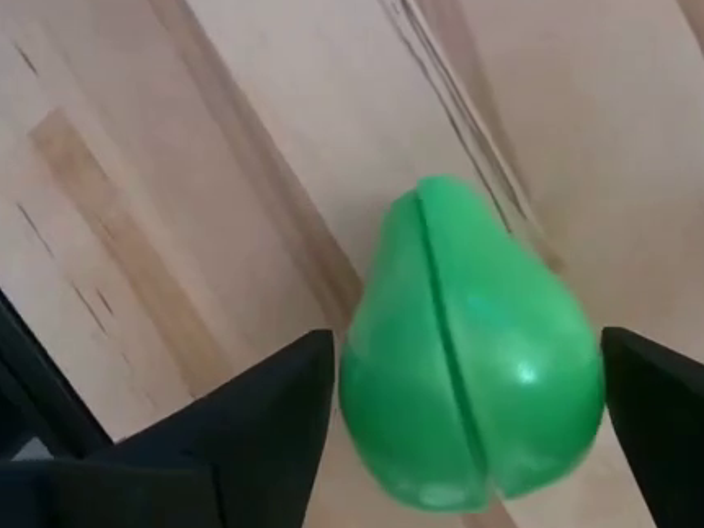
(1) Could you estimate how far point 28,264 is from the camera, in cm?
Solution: 15.7
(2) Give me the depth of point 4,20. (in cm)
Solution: 13.9
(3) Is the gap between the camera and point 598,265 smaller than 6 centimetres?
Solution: nope
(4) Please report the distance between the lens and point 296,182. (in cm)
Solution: 13.0
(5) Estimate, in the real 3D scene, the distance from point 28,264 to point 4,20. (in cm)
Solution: 6.2
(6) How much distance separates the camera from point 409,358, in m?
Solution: 0.084
